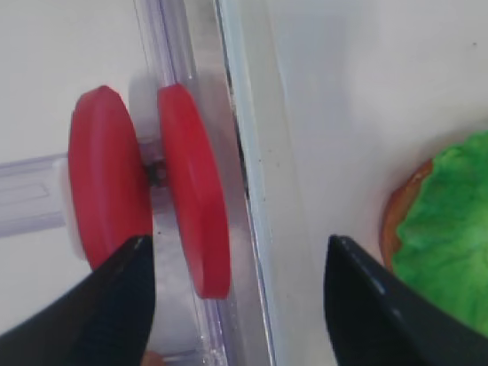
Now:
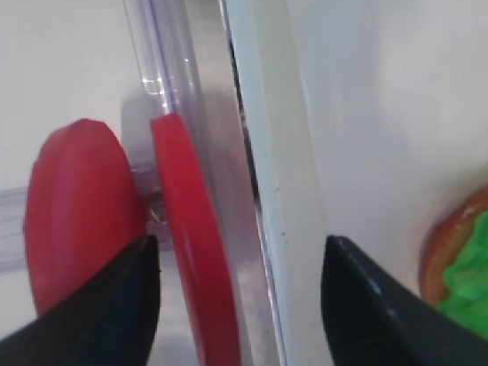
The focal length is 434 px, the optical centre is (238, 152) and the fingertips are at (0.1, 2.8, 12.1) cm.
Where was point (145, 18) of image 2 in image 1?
[152, 12]
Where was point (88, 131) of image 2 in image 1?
[109, 96]
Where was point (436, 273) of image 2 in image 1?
[391, 229]
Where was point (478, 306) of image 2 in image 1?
[426, 257]
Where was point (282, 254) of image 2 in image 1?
[264, 216]
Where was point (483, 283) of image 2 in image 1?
[429, 237]
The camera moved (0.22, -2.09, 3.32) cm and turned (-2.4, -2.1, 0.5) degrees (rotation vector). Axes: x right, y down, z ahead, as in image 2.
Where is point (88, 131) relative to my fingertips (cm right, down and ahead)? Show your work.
In image 1: (109, 96)
Lens distortion: small
Without the rotation = (109, 96) rotated by (2.4, 2.1, -0.5) degrees = (125, 79)
Parallax in y = 79 − 131 = -52 px
Pixels from centre = 79 − 152 = -73 px
Depth = (focal length × move down − pixels from centre × move ahead) ÷ parallax = (434 × (-2.09) − (-73) × 3.32) ÷ (-52) = (-907.06 − (-242.36)) ÷ (-52) = -664.7 ÷ (-52) = 12.8 cm
Right of the camera = (x − centre x) × depth ÷ focal length = (88 − 238) × 12.8 ÷ 434 = -4.4 cm
Down from the camera = (y − centre y) × depth ÷ focal length = (131 − 152) × 12.8 ÷ 434 = -0.6 cm
Offset = (right, down, depth) − fingertips = (-4.4, -0.6, 12.8) − (0.1, 2.8, 12.1) = (-4.5, -3.4, 0.7) cm
If I closed now, would that point be between the fingertips? no
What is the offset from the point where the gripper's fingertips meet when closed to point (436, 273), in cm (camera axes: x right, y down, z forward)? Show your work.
In image 1: (391, 229)
Lens distortion: small
Without the rotation = (391, 229) rotated by (2.4, 2.1, -0.5) degrees = (409, 210)
Parallax in y = 210 − 273 = -63 px
Pixels from centre = 210 − 152 = 58 px
Depth = (focal length × move down − pixels from centre × move ahead) ÷ parallax = (434 × (-2.09) − 58 × 3.32) ÷ (-63) = (-907.06 − 192.56) ÷ (-63) = -1099.62 ÷ (-63) = 17.5 cm
Right of the camera = (x − centre x) × depth ÷ focal length = (436 − 238) × 17.5 ÷ 434 = 8.0 cm
Down from the camera = (y − centre y) × depth ÷ focal length = (273 − 152) × 17.5 ÷ 434 = 4.9 cm
Offset = (right, down, depth) − fingertips = (8.0, 4.9, 17.5) − (0.1, 2.8, 12.1) = (7.9, 2.1, 5.4) cm
If I closed now, would that point be between the fingertips? no
